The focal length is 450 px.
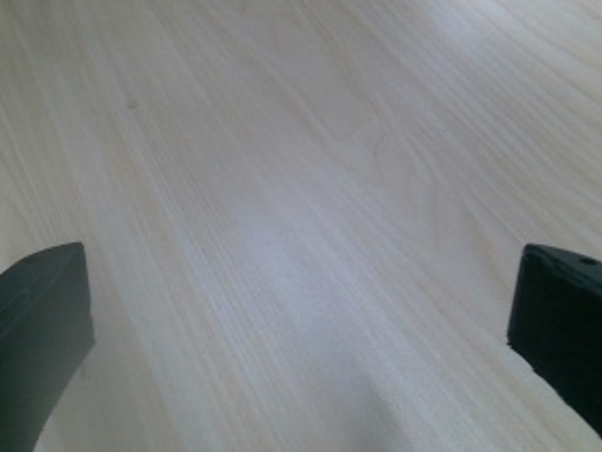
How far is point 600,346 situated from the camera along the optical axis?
7.7cm

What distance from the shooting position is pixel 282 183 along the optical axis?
0.689 feet

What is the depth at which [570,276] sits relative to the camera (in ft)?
0.273

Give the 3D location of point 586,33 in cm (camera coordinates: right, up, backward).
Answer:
(15.5, 10.5, -25.9)

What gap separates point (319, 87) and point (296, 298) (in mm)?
119

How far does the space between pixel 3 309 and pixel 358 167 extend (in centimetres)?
17.2

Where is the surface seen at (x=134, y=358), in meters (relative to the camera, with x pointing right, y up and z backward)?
(-0.065, -0.052, -0.169)

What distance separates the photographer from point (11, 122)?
227mm

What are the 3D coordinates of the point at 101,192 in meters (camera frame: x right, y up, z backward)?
(-0.096, 0.016, -0.207)

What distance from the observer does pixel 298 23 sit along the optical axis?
0.868 ft

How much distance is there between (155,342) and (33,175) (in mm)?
110

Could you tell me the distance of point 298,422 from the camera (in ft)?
0.526

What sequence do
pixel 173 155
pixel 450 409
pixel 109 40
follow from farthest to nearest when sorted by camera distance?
pixel 109 40
pixel 173 155
pixel 450 409

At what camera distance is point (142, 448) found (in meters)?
0.154

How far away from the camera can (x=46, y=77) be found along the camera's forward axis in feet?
0.799

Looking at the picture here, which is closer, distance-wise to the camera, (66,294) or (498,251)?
(66,294)

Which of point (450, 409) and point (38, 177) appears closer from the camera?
point (450, 409)

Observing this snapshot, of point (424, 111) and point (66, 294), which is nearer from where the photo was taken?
point (66, 294)

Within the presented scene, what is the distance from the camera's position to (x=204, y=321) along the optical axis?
17.7 centimetres

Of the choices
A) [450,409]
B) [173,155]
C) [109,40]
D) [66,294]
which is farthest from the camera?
[109,40]

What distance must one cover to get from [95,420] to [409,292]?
5.15 inches

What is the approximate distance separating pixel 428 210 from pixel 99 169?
0.157 m

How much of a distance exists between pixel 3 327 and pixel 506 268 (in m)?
0.182
